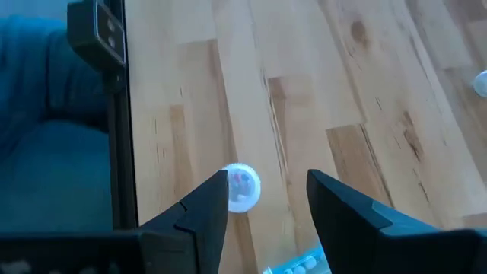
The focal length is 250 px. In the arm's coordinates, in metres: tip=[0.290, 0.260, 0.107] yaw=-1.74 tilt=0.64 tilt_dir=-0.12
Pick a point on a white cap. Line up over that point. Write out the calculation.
White cap: at (243, 186)
Spot straight below the gripper: (265, 193)
Gap right in the image ≈ -0.020 m
Gap up in the image ≈ 0.005 m
Image right, in the arm's axes = (cos(yaw), sin(yaw)) = (cos(-1.74), sin(-1.74)) = (-0.168, -0.986)
Image up, in the arm's axes = (-sin(yaw), cos(yaw)) = (0.986, -0.168)
Move = gap right · image right + gap up · image up = -0.020 · (-0.168, -0.986) + 0.005 · (0.986, -0.168) = (0.008, 0.019) m
Target = tip + move = (0.290, 0.260) + (0.008, 0.019) = (0.298, 0.279) m
Length of the move = √(0.008² + 0.019²) = 0.021 m
Lined up before the move (within 0.02 m)? 0.021 ≥ 0.02, so no
